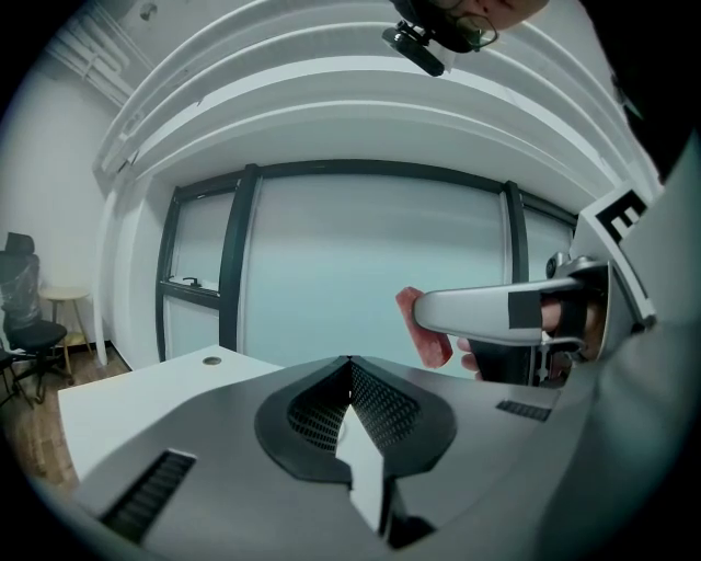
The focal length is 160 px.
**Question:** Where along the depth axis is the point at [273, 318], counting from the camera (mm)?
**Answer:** Roughly 894 mm.

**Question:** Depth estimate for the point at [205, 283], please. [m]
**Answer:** Roughly 0.997 m.

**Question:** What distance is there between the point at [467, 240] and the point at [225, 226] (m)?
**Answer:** Roughly 1.558 m.

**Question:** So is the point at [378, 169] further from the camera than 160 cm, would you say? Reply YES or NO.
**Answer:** NO.

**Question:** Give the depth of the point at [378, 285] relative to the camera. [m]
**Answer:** Roughly 0.845 m.

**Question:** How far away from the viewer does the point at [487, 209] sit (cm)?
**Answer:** Roughly 80.6 cm.

